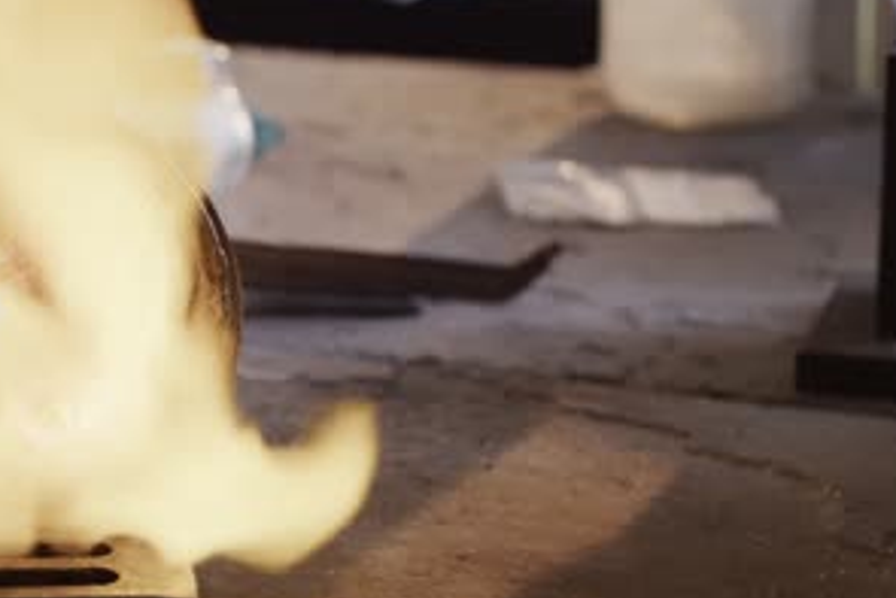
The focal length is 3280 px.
Is the crumpled paper or is pixel (22,1) the farther one from the camera? Answer in JSON.

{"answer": "pixel (22,1)"}

Find the distance between pixel (776,444) and the camera. Measure in cm. Answer in JSON.

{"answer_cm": 80.1}

Is the separation between pixel (211,511) and the camera under 100 centimetres? Answer in JSON.

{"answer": true}

Work out how far pixel (545,557) is from the camera's viewpoint. Measure in cm. Answer in JSON.

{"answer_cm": 73.5}

